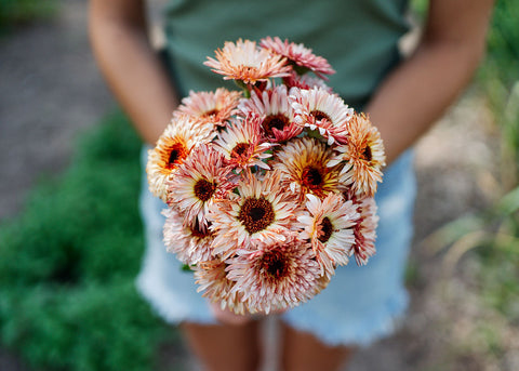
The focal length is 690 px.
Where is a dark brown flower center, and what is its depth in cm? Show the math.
Position in the image: (256, 214)
Edges: (245, 229), (266, 200)
Apparent size = √((266 − 245)² + (229 − 200)²) = 36 px
Actual size ≈ 2.6 cm
Distance from the camera = focal length × actual size ÷ apparent size = 690 × 2.6 ÷ 36 = 49.8 cm
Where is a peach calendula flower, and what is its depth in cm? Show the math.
Position in the image: (276, 275)
Edges: (228, 278), (319, 268)
Apparent size = √((319 − 228)² + (278 − 268)²) = 92 px
Actual size ≈ 6.7 cm
Distance from the camera = focal length × actual size ÷ apparent size = 690 × 6.7 ÷ 92 = 50.2 cm
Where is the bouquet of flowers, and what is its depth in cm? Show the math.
Position in the image: (267, 180)
Edges: (261, 312), (276, 37)
Apparent size = √((276 − 261)² + (312 − 37)²) = 275 px
Actual size ≈ 20.6 cm
Distance from the camera = focal length × actual size ÷ apparent size = 690 × 20.6 ÷ 275 = 51.7 cm
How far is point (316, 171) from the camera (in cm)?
52.2
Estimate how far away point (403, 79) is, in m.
0.739
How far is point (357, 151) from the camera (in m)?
0.510
